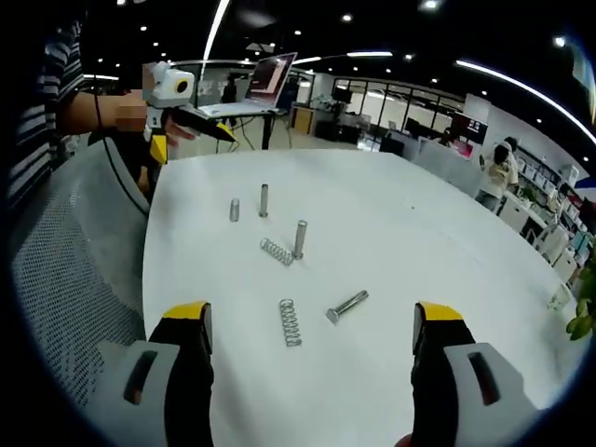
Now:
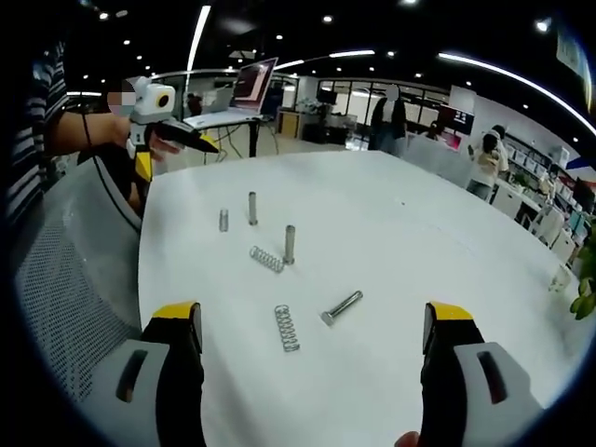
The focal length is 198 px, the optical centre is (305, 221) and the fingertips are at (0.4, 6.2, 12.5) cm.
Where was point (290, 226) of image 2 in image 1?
[301, 222]
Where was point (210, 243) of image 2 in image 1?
[220, 232]
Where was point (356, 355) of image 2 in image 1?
[357, 354]
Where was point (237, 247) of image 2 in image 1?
[246, 237]
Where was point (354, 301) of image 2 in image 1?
[360, 300]
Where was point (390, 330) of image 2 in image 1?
[392, 331]
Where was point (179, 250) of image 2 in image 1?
[187, 237]
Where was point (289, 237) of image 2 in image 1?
[299, 233]
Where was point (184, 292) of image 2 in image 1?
[190, 282]
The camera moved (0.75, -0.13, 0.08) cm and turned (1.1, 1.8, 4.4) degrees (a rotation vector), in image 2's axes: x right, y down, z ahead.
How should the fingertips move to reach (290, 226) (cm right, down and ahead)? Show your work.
In image 1: (301, 222)
Lens distortion: small
With the camera's turn undone = (301, 222) rotated by (-1.1, -1.8, -4.4) degrees = (295, 226)
Shift in x = 295 - 290 = 5 px, too small to triangulate
Depth ≈ 24.7 cm
Right of the camera = (x - centre x) × depth / focal length = (290 - 305) × 24.7 / 198 = -1.9 cm
Down from the camera = (y - centre y) × depth / focal length = (226 - 221) × 24.7 / 198 = 0.6 cm
From the fingertips = (right, down, depth) - fingertips = (-1.9, 0.6, 24.7) - (0.4, 6.2, 12.5) = (-2.3, -5.6, 12.2) cm
Between the fingers? no
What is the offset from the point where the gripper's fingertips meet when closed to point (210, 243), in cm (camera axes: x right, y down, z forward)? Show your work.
In image 1: (220, 232)
Lens distortion: small
With the camera's turn undone = (220, 232) rotated by (-1.1, -1.8, -4.4) degrees = (214, 243)
Shift in x = 214 - 210 = 4 px, too small to triangulate
Depth ≈ 28.6 cm
Right of the camera ≈ -15.0 cm
Down from the camera ≈ 3.6 cm
From the fingertips = (right, down, depth) - fingertips = (-15.0, 3.6, 28.6) - (0.4, 6.2, 12.5) = (-15.4, -2.6, 16.1) cm
Between the fingers? no
